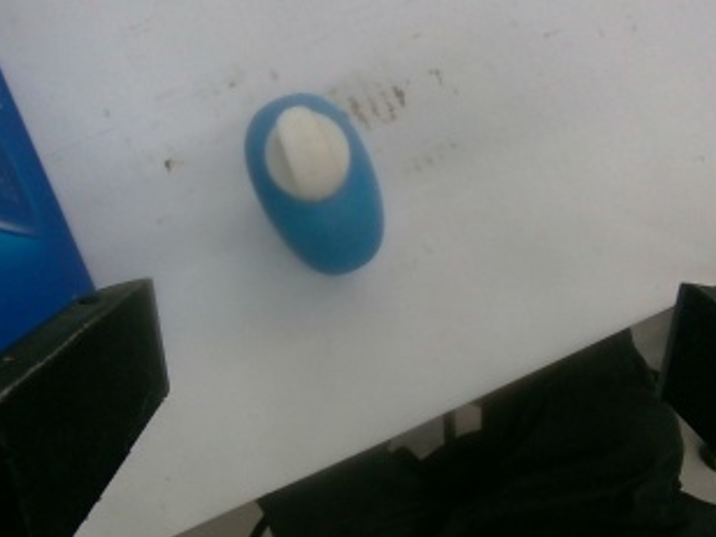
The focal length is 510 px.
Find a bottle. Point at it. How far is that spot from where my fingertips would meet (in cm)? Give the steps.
Where the fingertips would meet: at (406, 308), depth ≈ 11.2 cm
Bottle: at (321, 194), depth ≈ 19.7 cm
Ahead = object depth - fingertip depth = 19.7 - 11.2 = 8.5 cm
Right of the fingertips ≈ -2.5 cm
Down from the fingertips ≈ -4.0 cm
Straight-line distance = √(ahead² + right² + down²) = √(8.5² + (-2.5)² + (-4.0)²) = 9.7 cm
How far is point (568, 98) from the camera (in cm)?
39.2
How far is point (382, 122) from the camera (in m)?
0.382
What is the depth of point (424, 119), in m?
0.384
